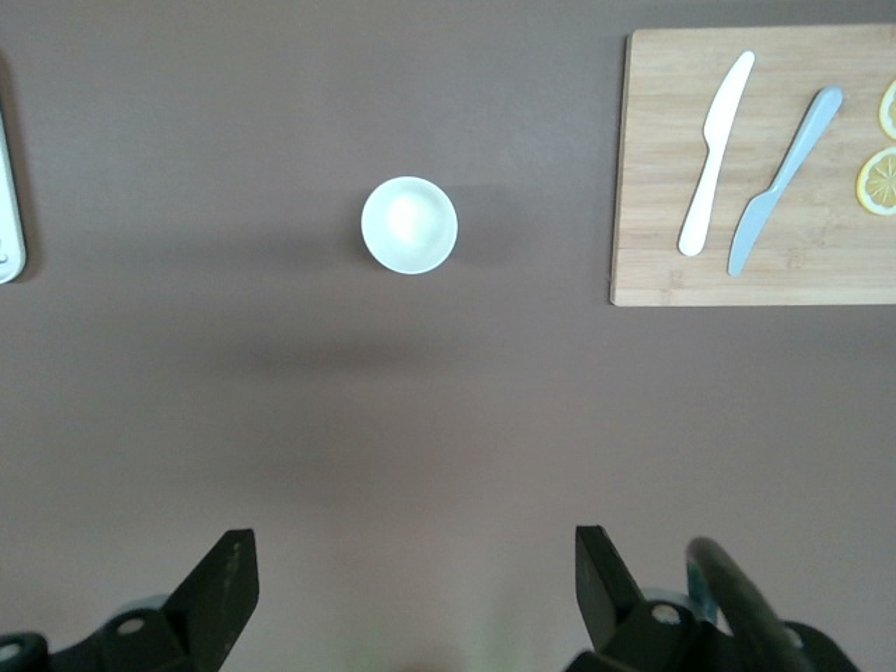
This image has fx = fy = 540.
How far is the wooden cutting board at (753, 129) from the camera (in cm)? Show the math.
True span ≈ 23.8 cm
Endpoints: (753, 28), (753, 304)
Span in the image = 304 − 28 = 276 px
Depth = focal length × true span ÷ span in the image = 540 × 23.8 ÷ 276 = 46.6 cm
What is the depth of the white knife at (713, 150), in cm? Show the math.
True span ≈ 16.9 cm
Endpoints: (685, 253), (739, 56)
Span in the image = √((739 − 685)² + (253 − 56)²) = 204 px
Depth = focal length × true span ÷ span in the image = 540 × 16.9 ÷ 204 = 44.7 cm
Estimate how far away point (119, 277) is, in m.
0.53
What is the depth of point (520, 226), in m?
0.51
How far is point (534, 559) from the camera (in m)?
0.61
